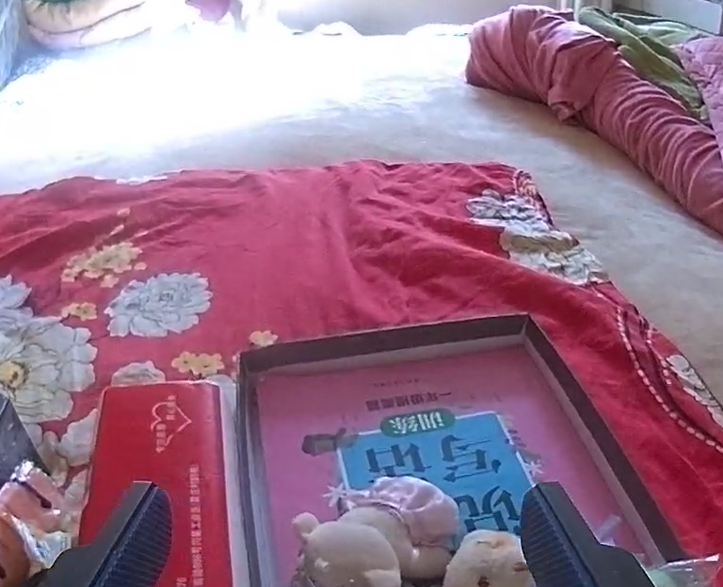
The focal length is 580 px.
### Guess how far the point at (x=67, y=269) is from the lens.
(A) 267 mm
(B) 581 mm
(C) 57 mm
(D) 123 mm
B

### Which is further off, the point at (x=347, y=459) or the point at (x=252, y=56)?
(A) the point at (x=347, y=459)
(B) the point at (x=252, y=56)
B

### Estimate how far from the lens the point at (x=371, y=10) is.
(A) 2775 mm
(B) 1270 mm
A

